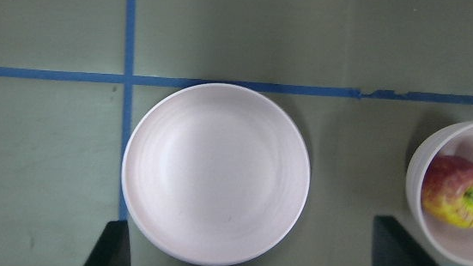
(1) Camera-to-red apple at pixel (456,184) range?
Solution: The red apple at pixel (456,184) sits about 39.2 cm away.
(2) 50 cm of clearance, enough for the plate at pixel (215,169)? Yes or no?
Solution: yes
(3) Based on this photo, what's the distance between the red apple at pixel (456,184) and the plate at pixel (215,169)?
Solution: That's roughly 24.5 cm.
